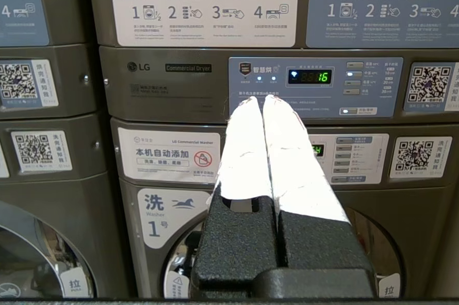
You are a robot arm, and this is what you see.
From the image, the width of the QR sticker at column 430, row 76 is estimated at 0.066m.
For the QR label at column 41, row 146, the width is 0.097m.
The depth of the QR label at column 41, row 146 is 0.634m.
